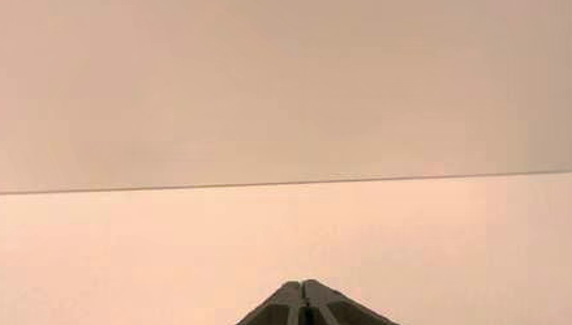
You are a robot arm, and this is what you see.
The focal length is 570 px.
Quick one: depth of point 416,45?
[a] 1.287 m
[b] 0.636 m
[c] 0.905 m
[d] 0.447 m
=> b
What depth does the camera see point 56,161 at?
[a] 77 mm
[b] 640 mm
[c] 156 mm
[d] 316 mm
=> b
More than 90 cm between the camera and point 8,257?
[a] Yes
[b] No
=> b
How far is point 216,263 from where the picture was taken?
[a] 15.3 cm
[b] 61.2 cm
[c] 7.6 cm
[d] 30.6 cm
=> b
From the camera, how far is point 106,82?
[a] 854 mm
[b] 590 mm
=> b
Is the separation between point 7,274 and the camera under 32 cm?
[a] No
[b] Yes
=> a
